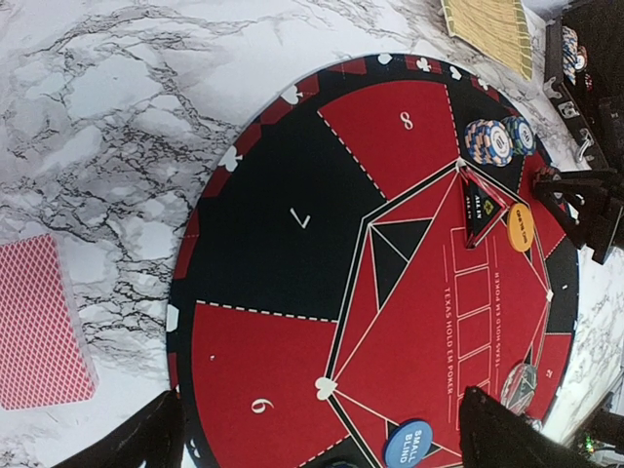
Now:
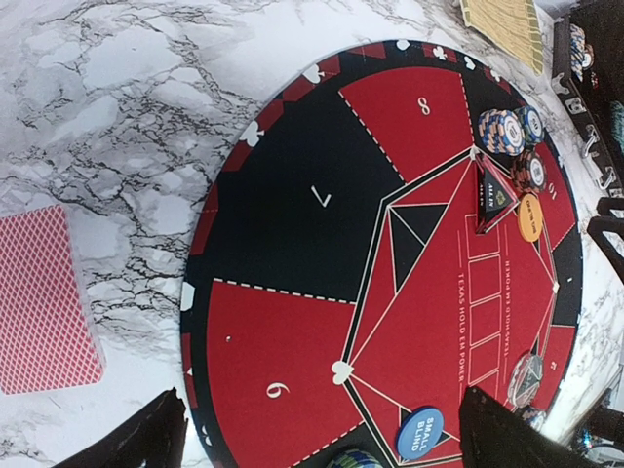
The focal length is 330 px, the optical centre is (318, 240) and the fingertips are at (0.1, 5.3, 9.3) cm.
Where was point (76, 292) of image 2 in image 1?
[67, 315]
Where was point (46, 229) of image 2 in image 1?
[37, 257]
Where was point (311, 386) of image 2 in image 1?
[295, 402]
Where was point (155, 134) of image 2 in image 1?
[137, 162]
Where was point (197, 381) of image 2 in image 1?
[184, 398]
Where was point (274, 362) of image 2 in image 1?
[258, 379]
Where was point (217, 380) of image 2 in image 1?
[203, 397]
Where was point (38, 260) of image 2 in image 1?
[31, 286]
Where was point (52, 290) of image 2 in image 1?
[45, 313]
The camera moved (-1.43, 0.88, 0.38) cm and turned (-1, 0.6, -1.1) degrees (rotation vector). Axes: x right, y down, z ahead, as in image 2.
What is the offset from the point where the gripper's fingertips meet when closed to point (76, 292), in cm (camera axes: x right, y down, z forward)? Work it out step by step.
In image 1: (67, 315)
Lens distortion: too large to triangulate
Depth ≈ 12.6 cm
Right of the camera ≈ -11.4 cm
Down from the camera ≈ 2.4 cm
Offset = (right, down, depth) − fingertips = (-11.4, 2.4, 12.6) − (0.1, 5.3, 9.3) = (-11.5, -2.9, 3.3) cm
Between the fingers? no
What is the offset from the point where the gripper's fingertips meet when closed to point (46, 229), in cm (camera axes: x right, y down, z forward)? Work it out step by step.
In image 1: (37, 257)
Lens distortion: too large to triangulate
Depth ≈ 12.0 cm
Right of the camera ≈ -12.9 cm
Down from the camera ≈ -0.5 cm
Offset = (right, down, depth) − fingertips = (-12.9, -0.5, 12.0) − (0.1, 5.3, 9.3) = (-13.0, -5.8, 2.7) cm
Between the fingers? no
